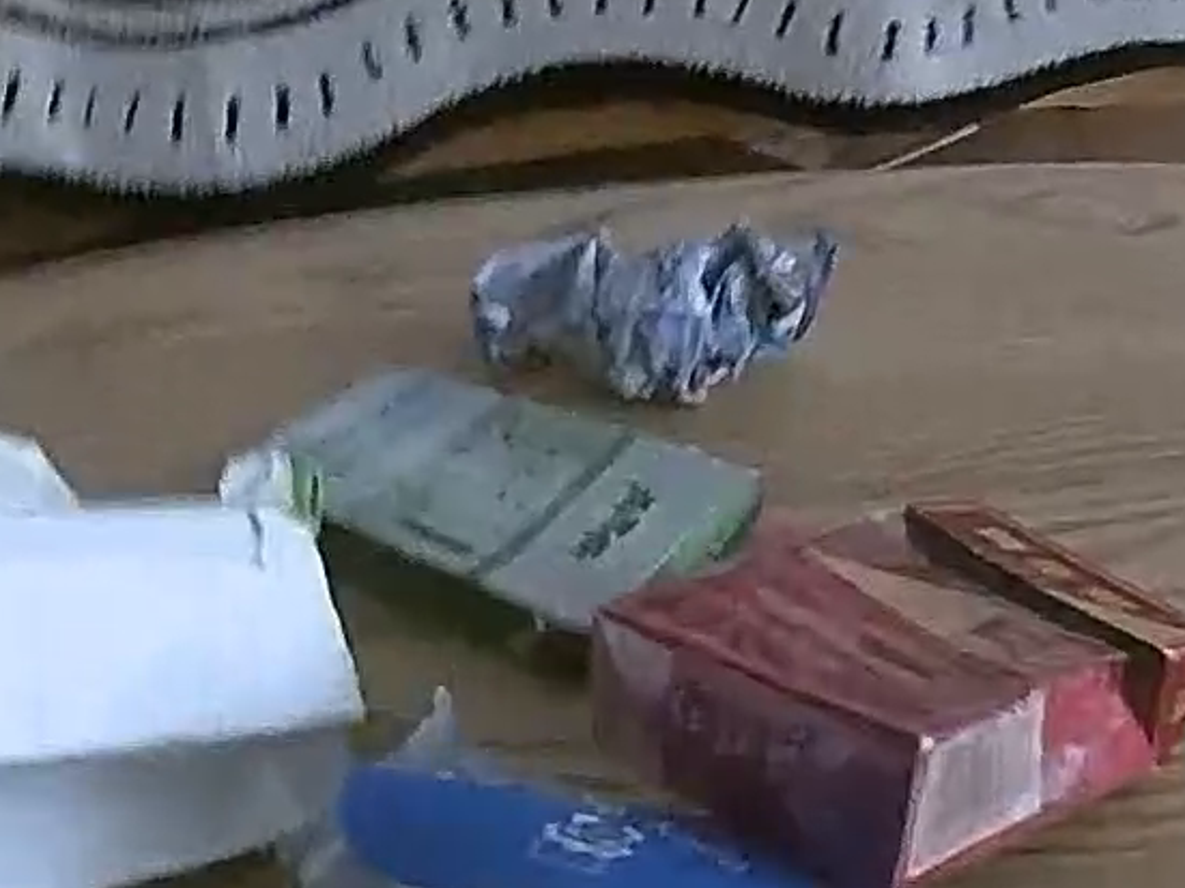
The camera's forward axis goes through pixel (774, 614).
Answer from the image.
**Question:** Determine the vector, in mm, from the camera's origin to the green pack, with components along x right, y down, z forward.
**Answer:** (-52, -17, 260)

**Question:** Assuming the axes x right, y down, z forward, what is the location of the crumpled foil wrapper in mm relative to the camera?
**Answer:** (-29, -61, 286)

